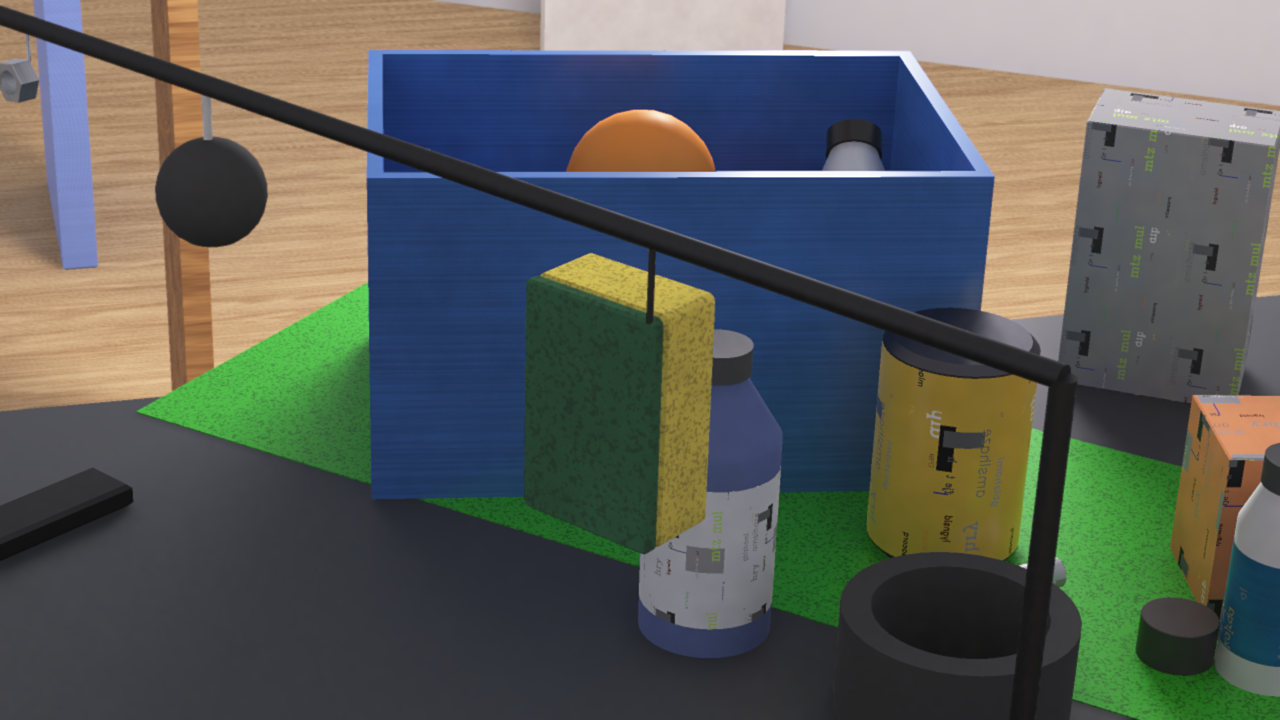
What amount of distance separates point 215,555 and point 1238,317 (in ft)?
1.844

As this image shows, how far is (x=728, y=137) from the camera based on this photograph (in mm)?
1307

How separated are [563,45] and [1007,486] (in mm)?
3289

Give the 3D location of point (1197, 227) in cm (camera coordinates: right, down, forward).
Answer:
(30.0, -7.1, 125.7)

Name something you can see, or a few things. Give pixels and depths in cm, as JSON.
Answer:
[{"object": "can", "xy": [950, 444], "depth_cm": 108.2}, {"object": "box", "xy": [1168, 244], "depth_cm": 126.6}]

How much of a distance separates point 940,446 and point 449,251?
249mm

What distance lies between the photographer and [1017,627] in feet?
3.349

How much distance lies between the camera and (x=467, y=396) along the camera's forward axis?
1.145 m

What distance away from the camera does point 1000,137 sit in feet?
13.426

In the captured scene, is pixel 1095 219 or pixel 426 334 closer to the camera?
pixel 426 334

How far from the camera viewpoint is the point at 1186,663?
1037mm

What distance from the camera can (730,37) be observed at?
4.400 metres

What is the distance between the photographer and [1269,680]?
1024 mm

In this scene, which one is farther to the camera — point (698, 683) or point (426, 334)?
point (426, 334)

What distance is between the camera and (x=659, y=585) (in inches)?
40.73

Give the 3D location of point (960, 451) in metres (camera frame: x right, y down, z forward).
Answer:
(0.148, 0.042, 1.083)

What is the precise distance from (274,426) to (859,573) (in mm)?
365

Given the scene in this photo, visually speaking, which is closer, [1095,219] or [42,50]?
[1095,219]
